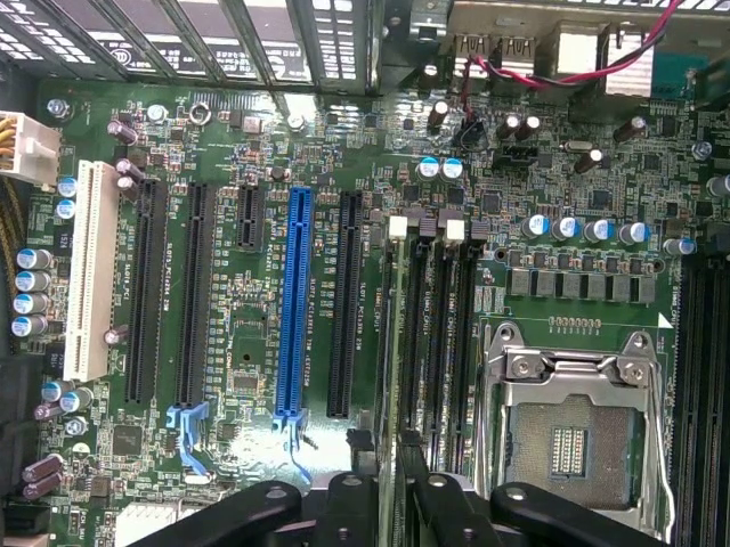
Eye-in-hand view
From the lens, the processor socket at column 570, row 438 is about 18 centimetres away.
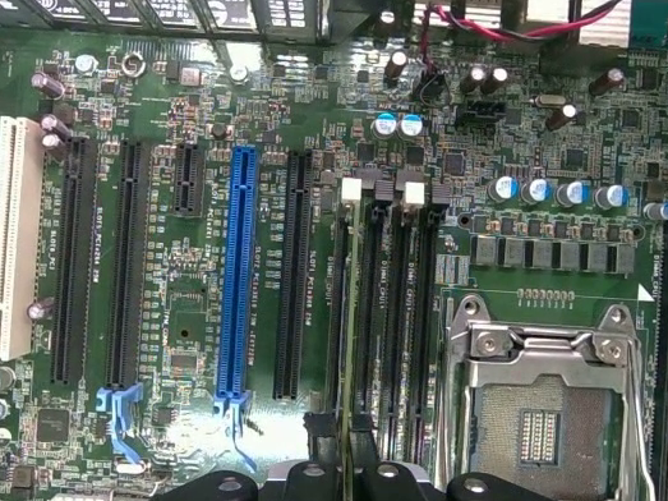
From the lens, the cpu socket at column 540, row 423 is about 19 centimetres away.
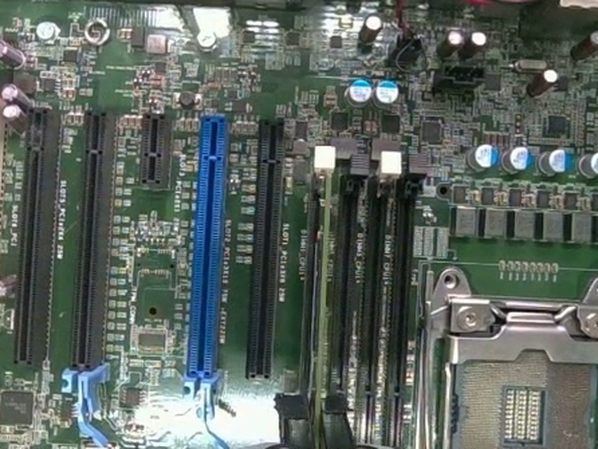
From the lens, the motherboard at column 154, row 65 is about 19 centimetres away.
